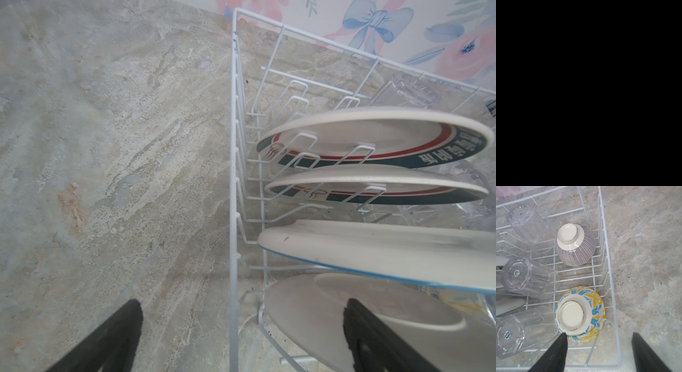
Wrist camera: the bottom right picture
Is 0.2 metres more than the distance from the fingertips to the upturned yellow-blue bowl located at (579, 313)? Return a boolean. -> True
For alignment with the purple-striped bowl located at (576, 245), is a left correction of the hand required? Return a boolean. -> True
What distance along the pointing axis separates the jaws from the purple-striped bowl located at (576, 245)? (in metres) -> Approx. 0.183 metres.
